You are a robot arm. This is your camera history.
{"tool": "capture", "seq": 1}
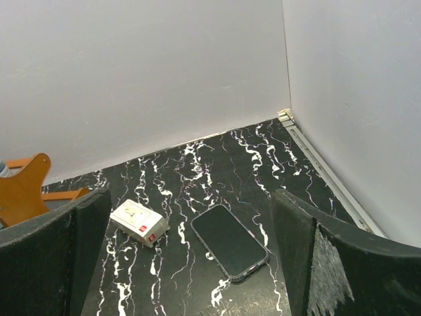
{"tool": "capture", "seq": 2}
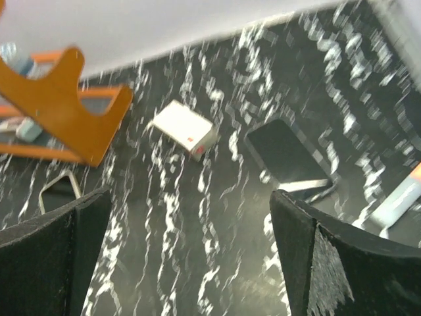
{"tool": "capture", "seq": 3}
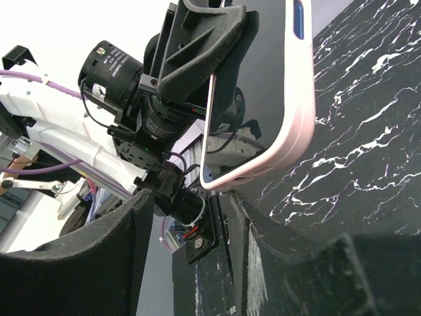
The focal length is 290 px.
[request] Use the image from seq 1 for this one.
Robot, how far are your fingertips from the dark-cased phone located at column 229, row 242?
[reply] 35.5 centimetres.
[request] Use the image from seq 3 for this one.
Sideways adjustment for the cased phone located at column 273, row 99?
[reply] Right 3.2 centimetres.
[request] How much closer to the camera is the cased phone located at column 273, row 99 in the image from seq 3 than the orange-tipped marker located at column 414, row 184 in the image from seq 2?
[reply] 24.2 centimetres.
